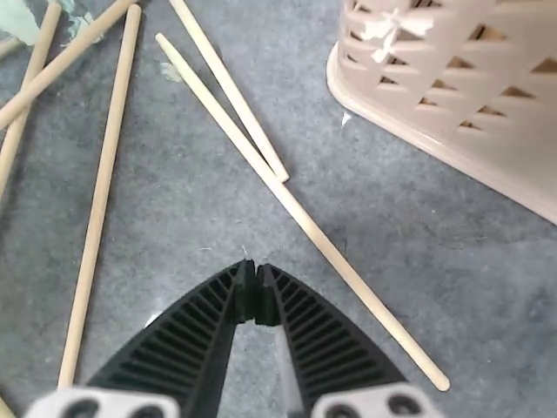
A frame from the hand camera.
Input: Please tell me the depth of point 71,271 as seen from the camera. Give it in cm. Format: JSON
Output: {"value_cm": 17.8}
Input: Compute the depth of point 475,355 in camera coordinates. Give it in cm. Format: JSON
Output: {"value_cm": 16.2}
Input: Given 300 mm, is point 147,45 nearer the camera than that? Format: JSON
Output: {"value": true}
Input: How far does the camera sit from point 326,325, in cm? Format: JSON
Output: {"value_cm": 9.9}
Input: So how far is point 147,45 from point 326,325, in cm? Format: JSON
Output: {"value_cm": 15.4}
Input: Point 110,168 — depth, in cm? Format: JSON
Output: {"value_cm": 17.9}
